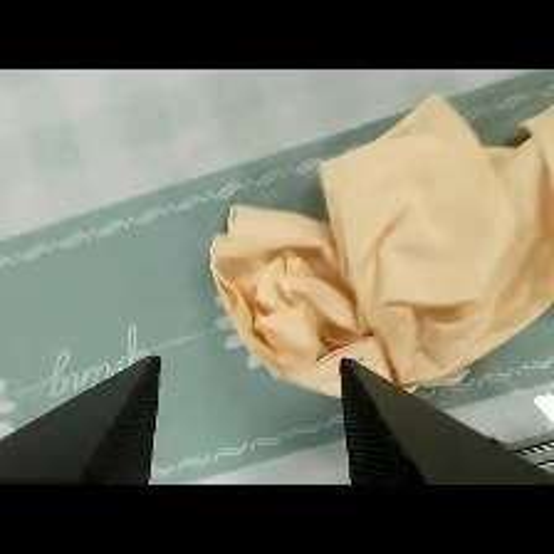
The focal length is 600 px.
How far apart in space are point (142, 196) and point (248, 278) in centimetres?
11.3

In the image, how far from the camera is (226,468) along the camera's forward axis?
1.761 feet

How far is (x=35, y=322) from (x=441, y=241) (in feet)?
1.143

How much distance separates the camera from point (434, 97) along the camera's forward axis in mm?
487

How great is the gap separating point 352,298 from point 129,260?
192 millimetres

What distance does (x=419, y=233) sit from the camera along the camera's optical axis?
46.1 centimetres

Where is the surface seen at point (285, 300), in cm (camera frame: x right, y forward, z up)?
(2.3, 49.6, -1.2)

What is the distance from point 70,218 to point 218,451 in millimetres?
243

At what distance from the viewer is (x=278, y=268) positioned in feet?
1.640

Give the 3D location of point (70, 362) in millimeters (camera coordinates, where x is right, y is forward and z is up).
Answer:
(-166, 524, -67)

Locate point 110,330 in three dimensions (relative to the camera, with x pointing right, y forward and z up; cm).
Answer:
(-13.0, 52.0, -3.8)

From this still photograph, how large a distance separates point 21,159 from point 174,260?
0.504ft

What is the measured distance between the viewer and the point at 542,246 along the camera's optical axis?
48.1cm

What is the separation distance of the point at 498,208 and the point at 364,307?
129mm

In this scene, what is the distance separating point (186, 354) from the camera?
20.53 inches

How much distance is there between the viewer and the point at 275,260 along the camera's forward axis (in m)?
0.501

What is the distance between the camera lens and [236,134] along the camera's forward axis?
49.5 cm

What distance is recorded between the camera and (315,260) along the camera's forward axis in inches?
19.55
